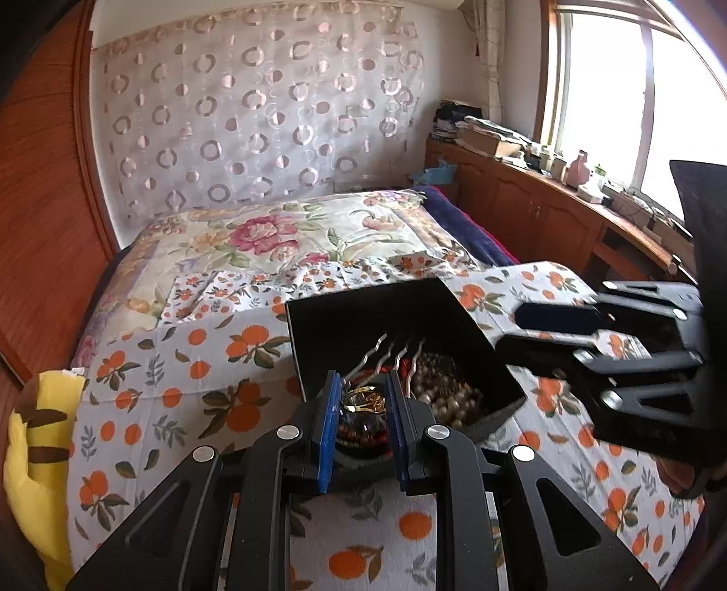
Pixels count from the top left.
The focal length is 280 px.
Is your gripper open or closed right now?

Partly open

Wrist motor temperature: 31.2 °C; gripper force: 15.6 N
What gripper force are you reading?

My gripper force reading is 15.6 N.

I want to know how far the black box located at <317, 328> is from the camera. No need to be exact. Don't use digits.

two hundred fourteen millimetres

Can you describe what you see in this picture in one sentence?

A black box holding beads and shiny metal items sits on a bed with orange-patterned floral fabric, with black gripper fingers in front of it, a wooden cabinet by a bright window, and another black gripper-like device held by a hand at the right.

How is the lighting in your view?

Daylight comes from the window on the right, which looks overexposed, while the rest of the room is reasonably well lit.

